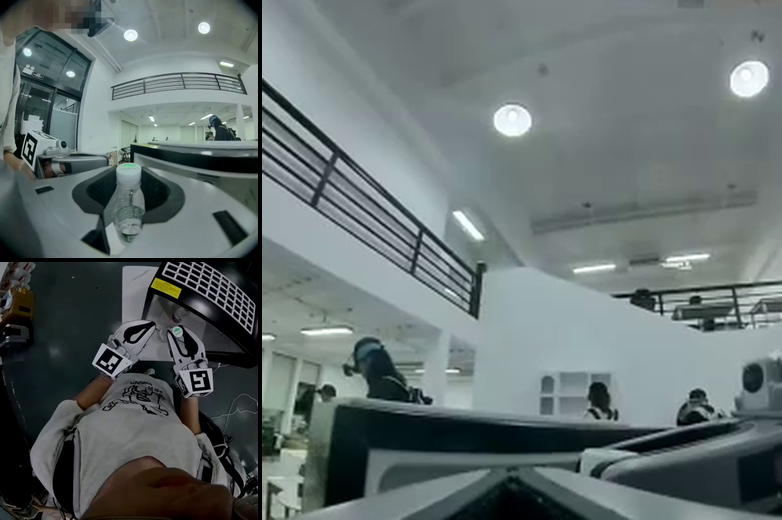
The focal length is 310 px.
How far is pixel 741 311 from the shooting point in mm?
5454

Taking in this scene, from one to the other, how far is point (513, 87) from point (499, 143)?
42.93 inches

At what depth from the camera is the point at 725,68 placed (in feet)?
13.117

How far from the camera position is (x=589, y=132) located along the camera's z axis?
17.533 ft

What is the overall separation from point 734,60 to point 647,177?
8.651ft

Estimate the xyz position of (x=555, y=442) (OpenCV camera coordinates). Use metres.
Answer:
(0.029, 0.150, 0.225)

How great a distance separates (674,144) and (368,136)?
497.0cm

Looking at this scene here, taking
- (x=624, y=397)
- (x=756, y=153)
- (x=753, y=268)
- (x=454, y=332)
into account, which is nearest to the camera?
(x=624, y=397)

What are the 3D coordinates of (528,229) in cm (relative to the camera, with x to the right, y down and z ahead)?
(14.9, -75.9, 757.5)

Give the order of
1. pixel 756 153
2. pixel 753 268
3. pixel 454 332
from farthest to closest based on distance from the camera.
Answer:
1. pixel 753 268
2. pixel 756 153
3. pixel 454 332

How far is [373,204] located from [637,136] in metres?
4.454

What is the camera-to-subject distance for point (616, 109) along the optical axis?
492.5 centimetres

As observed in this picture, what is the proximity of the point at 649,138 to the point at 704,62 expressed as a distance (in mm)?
1586

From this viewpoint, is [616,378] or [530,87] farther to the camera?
[530,87]

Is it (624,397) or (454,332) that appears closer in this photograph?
(624,397)

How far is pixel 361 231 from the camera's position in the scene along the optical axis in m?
3.358

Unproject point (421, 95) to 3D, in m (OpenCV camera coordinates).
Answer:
(-1.478, -2.528, 4.398)

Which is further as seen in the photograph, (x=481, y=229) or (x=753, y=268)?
(x=753, y=268)

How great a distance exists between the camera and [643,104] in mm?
4779

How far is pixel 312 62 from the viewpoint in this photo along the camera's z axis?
2.847 m

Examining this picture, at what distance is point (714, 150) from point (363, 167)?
576.6 cm

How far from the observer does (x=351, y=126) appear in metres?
3.393

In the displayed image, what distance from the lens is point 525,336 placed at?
4615 mm
